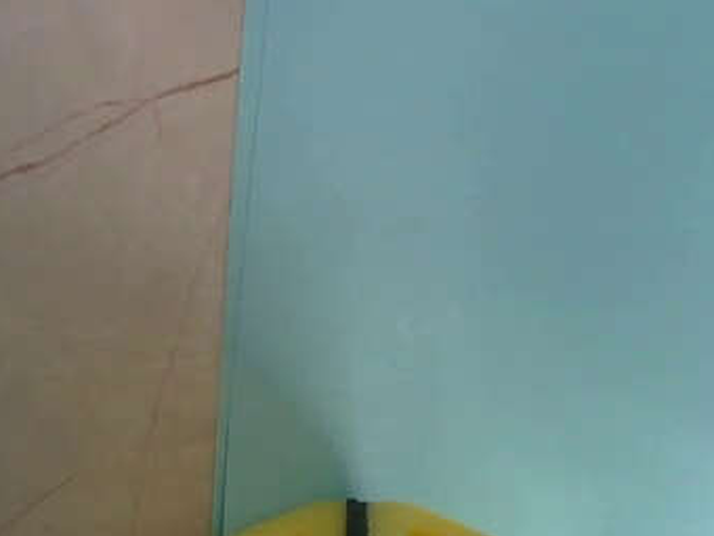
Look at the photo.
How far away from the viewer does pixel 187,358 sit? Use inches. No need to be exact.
Approximately 3 in
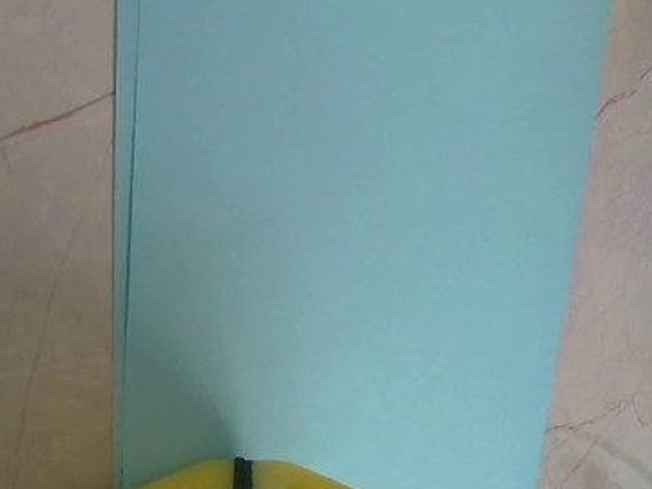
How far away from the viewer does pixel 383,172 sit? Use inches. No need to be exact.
Approximately 4 in
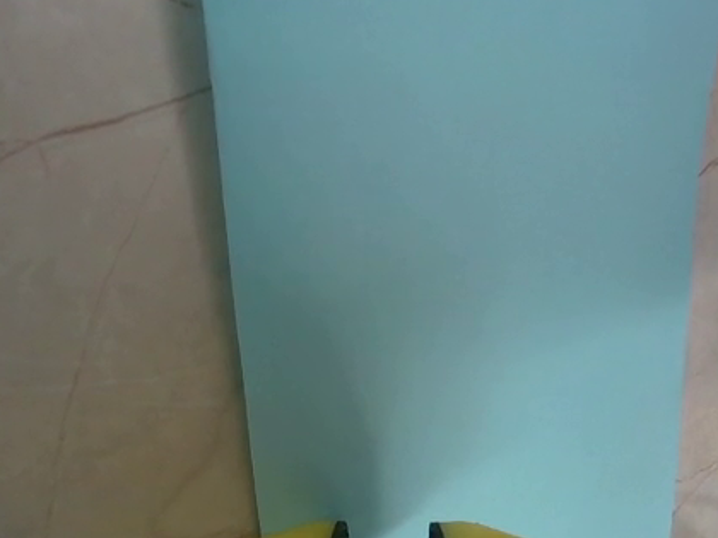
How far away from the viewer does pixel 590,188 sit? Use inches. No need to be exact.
Approximately 4 in
